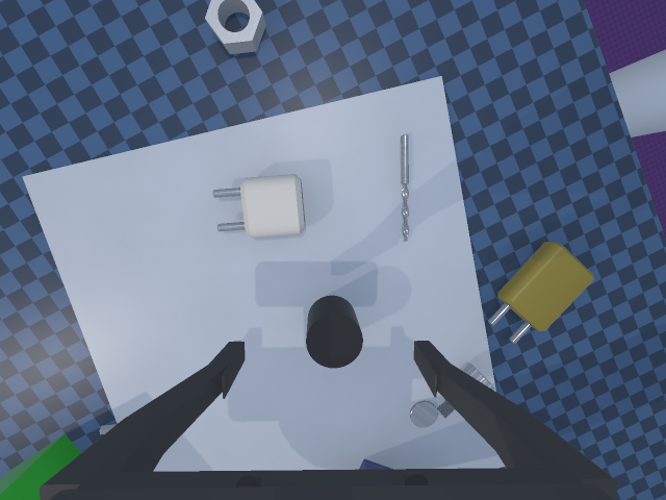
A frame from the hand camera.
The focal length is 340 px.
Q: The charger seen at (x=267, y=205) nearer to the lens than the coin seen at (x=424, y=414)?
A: Yep
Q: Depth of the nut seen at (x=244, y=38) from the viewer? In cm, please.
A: ~17.4 cm
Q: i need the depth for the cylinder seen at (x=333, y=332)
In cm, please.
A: ~17.8 cm
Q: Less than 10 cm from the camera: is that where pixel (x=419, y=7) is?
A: Nope
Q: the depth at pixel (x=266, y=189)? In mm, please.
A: ~178 mm
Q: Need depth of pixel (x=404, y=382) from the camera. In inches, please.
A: ~8.7 in
